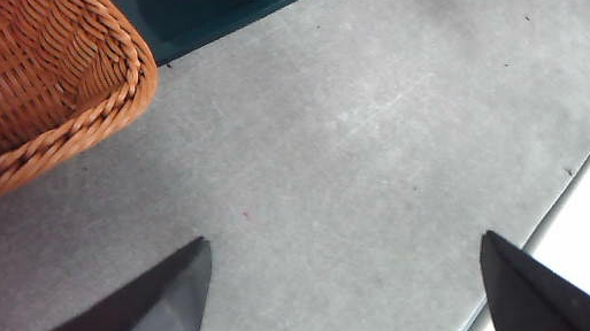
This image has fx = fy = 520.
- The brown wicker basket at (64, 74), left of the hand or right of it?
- Measured against the claw, the brown wicker basket at (64, 74) lies left.
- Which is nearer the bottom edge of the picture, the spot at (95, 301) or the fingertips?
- The spot at (95, 301) is closer to the bottom edge than the fingertips.
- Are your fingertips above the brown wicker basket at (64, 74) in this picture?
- No.
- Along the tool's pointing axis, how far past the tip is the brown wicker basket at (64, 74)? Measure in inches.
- In the gripper's forward direction, the gap from the tips to the brown wicker basket at (64, 74) measures 7.1 inches.
